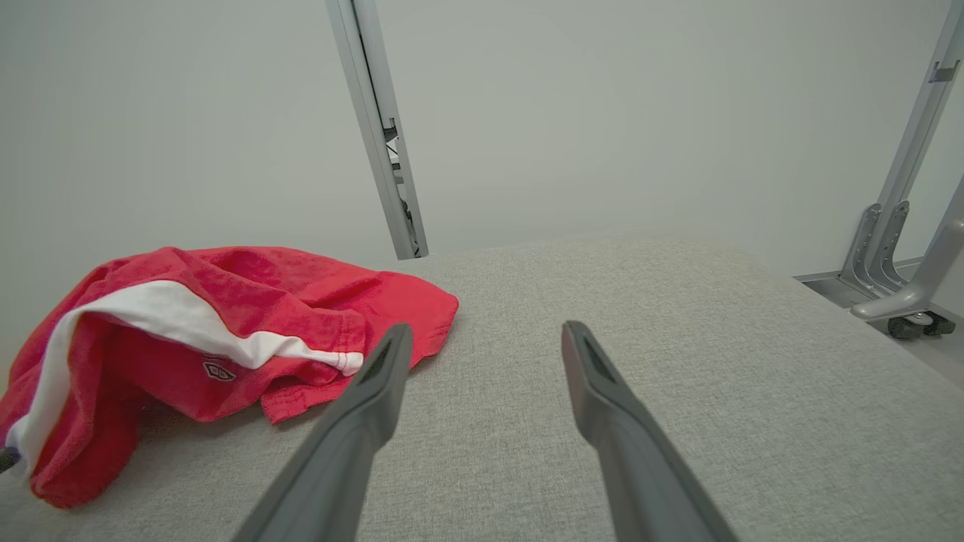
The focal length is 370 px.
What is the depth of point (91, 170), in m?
0.603
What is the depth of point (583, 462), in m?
0.189
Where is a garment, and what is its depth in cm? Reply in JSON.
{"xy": [212, 330], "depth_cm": 20.5}
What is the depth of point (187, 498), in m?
0.197
